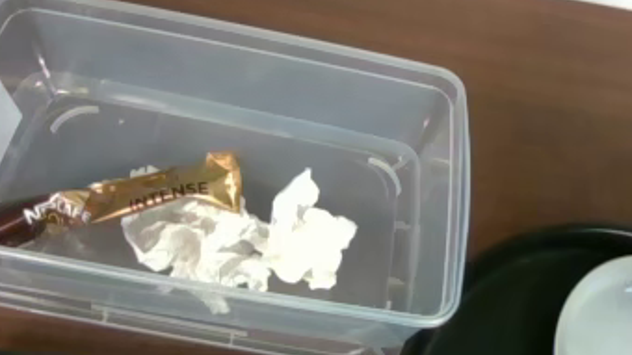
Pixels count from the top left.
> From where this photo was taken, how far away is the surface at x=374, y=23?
58.1 centimeters.
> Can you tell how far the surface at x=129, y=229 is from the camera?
40.7 centimeters, roughly.
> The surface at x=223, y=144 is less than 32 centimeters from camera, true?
nope
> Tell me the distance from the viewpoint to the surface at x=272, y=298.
Looks like 33.0 centimeters.
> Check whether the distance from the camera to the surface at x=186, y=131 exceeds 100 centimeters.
nope
